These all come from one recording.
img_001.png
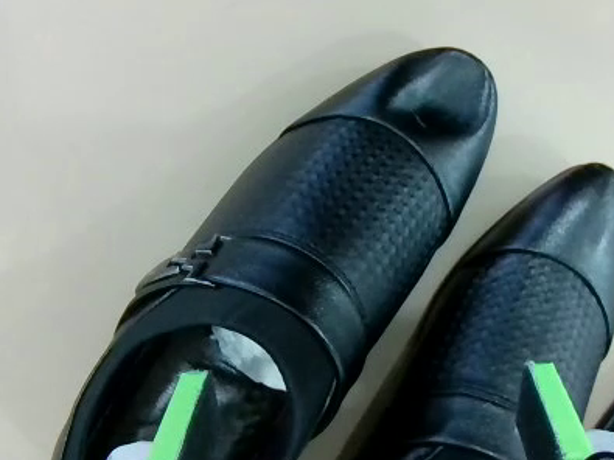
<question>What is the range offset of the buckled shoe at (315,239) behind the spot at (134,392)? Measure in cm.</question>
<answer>about 3.9 cm</answer>
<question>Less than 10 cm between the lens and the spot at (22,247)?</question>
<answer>no</answer>
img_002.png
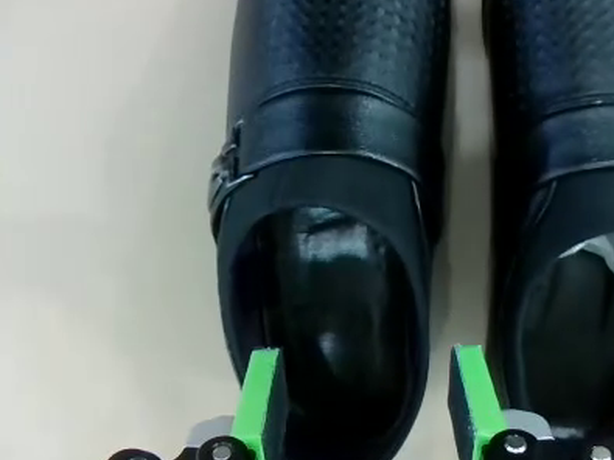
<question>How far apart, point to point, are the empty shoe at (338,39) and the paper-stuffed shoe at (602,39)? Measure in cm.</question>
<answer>about 8.6 cm</answer>
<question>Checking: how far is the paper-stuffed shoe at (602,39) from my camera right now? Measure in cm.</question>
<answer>about 15.7 cm</answer>
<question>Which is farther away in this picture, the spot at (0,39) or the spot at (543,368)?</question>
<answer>the spot at (0,39)</answer>
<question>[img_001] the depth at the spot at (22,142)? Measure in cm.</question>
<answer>about 25.7 cm</answer>
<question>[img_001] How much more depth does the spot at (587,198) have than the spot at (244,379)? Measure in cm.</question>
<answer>about 7.3 cm</answer>
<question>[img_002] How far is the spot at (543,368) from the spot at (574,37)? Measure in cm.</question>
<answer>about 11.4 cm</answer>
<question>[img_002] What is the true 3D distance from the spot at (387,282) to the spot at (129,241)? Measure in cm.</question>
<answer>about 15.9 cm</answer>
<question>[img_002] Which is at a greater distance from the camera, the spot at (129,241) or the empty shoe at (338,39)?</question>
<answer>the spot at (129,241)</answer>
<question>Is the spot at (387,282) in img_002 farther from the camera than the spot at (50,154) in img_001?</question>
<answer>no</answer>
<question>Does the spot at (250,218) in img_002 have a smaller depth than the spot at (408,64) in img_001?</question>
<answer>yes</answer>
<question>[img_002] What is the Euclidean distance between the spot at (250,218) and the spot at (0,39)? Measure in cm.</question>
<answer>about 20.1 cm</answer>
